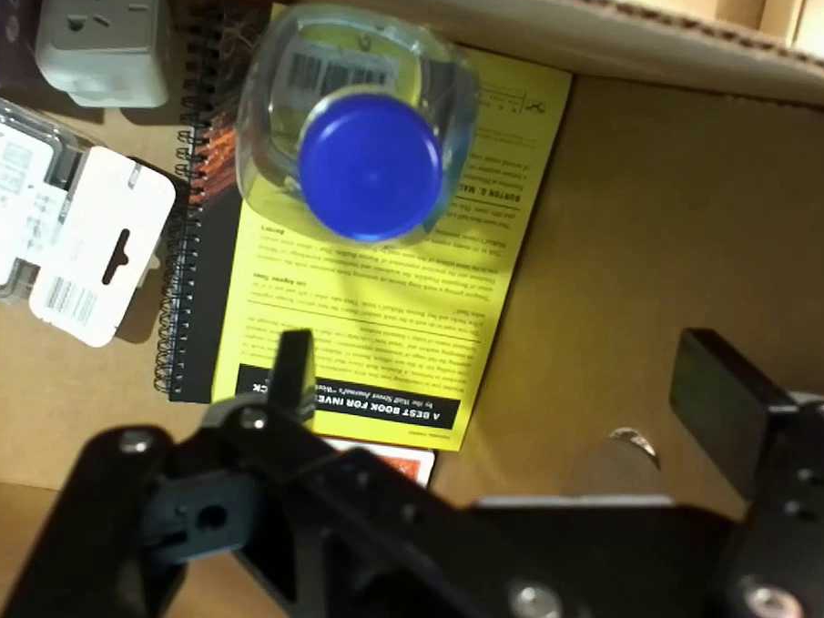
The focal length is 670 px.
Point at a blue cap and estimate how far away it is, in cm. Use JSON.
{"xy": [371, 157], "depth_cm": 13.3}
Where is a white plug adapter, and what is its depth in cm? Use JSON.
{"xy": [104, 27], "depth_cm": 27.7}
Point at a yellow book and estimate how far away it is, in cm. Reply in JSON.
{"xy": [400, 305], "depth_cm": 34.2}
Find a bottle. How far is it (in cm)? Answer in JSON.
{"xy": [359, 97], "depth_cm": 13.2}
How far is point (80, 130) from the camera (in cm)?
33.7
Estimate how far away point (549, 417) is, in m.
0.27
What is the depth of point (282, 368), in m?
0.14
